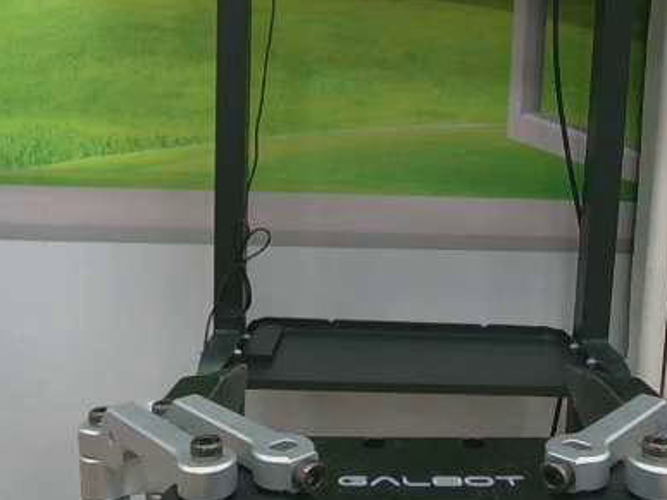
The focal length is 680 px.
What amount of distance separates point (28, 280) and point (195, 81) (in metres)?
0.40

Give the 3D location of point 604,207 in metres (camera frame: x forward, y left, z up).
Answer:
(0.910, -0.375, 0.058)

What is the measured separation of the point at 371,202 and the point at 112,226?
40.1 centimetres

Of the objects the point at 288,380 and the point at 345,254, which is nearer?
the point at 288,380

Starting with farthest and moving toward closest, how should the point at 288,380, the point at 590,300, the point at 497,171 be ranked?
the point at 497,171 > the point at 590,300 > the point at 288,380

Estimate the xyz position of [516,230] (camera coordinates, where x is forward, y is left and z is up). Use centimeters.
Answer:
(105.7, -29.1, 3.2)

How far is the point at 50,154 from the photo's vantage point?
1.04 metres

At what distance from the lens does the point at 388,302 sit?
1080mm

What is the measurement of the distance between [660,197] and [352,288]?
0.48 meters

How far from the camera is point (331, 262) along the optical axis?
3.507 feet

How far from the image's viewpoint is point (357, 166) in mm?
1040

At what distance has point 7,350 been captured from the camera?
1096 mm

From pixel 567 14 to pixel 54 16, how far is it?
769 millimetres

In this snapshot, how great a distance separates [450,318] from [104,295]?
548mm

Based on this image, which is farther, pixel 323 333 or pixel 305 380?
pixel 323 333

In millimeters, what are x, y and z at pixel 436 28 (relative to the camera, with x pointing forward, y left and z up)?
(1003, -157, 337)

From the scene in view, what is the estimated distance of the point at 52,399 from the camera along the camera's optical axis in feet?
3.64

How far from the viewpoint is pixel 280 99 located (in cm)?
102.2

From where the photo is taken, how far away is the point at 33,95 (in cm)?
102.4

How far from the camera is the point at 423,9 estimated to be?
998 mm

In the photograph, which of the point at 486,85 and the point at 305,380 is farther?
the point at 486,85

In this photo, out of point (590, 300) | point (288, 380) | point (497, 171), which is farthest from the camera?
point (497, 171)

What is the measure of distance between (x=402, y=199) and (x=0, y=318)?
654 mm
